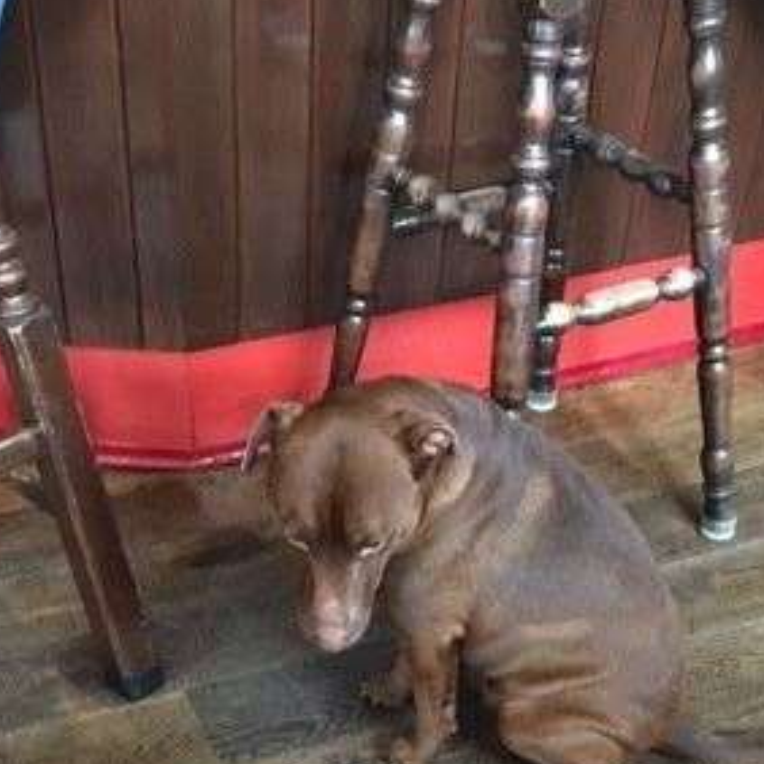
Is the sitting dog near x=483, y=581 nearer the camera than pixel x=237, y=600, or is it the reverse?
The sitting dog near x=483, y=581.
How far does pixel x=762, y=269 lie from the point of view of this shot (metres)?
Around 2.79 m.
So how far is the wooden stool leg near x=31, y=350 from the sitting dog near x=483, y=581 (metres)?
Around 0.47 m.
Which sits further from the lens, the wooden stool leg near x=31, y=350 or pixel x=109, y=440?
Pixel x=109, y=440.
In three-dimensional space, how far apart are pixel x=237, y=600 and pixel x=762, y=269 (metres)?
Around 0.88 m.
